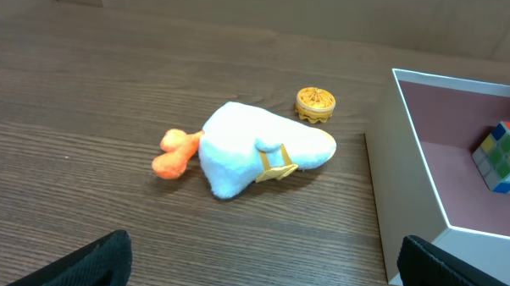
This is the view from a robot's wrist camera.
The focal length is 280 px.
Measuring sideways from the colour cube seen at [504, 156], which edge of the frame, right or left, could a ruler reach in the shortest distance?
(A) left
(B) right
Answer: B
If the gripper moved sideways into the colour cube seen at [504, 156], which side of the gripper, left or right, would lead into the contact, as the camera sees it?
(A) left
(B) right
Answer: B
Pushing the box seen at [438, 112] leftward: does that bring it nearer the image centre?
(A) no
(B) yes
Answer: B
